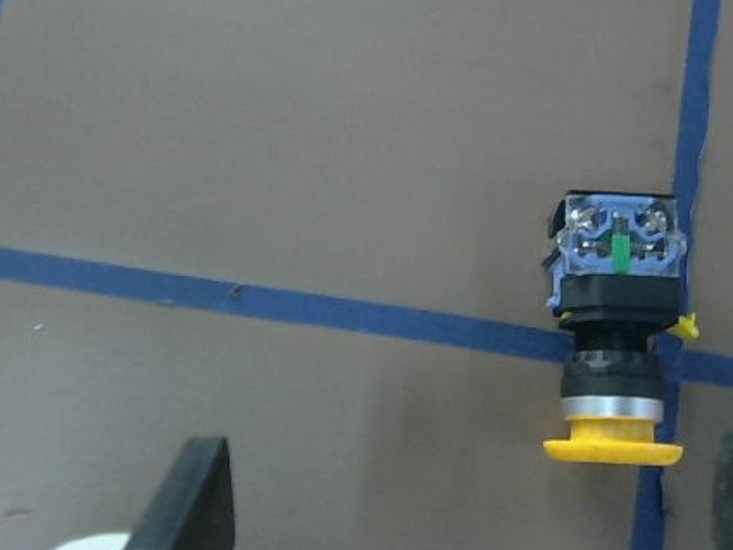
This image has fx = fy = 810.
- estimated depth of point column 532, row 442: 24.8 cm
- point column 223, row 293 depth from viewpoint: 25.6 cm
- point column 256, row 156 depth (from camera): 26.4 cm
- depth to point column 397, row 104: 26.6 cm
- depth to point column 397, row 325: 25.4 cm
